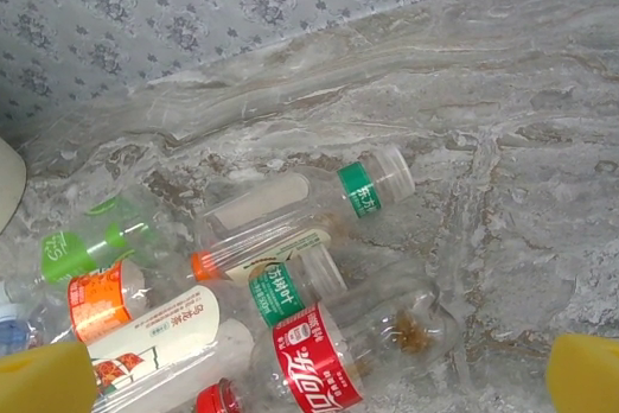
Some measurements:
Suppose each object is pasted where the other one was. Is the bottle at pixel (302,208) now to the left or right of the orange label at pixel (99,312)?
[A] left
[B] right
A
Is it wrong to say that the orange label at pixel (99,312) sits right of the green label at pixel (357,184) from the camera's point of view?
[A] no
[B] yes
B
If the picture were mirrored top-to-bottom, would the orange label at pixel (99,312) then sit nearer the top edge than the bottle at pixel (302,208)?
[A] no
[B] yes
B
